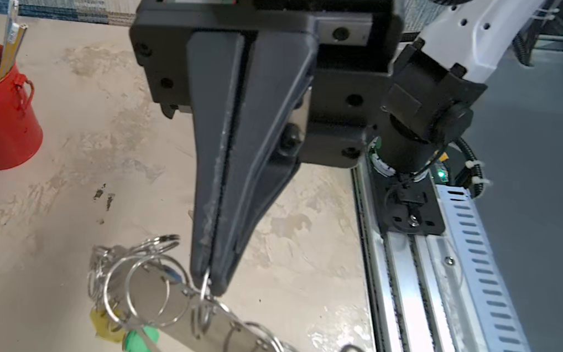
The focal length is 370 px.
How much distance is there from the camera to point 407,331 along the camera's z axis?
402mm

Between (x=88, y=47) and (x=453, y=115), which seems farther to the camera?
(x=88, y=47)

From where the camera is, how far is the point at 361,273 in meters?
0.428

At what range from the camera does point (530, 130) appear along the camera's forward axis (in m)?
0.621

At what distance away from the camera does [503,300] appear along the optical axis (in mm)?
443

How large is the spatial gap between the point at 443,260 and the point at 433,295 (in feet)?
0.142

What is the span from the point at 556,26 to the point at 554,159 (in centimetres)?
31.6

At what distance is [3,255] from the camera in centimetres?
34.3

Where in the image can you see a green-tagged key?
(137, 345)

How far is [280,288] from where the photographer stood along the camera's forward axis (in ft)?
1.301

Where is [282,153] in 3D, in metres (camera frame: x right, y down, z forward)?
(-0.002, -0.009, 0.160)

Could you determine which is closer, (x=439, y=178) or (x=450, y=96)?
(x=450, y=96)

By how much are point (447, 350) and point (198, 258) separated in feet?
1.177

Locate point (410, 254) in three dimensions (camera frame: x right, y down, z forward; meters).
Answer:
(0.131, 0.079, 0.454)

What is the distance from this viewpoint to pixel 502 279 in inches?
18.07

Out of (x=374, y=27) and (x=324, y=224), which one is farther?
(x=324, y=224)

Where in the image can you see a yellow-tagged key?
(104, 325)

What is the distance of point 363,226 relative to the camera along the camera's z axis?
1.567ft

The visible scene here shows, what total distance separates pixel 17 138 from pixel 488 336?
54.1cm
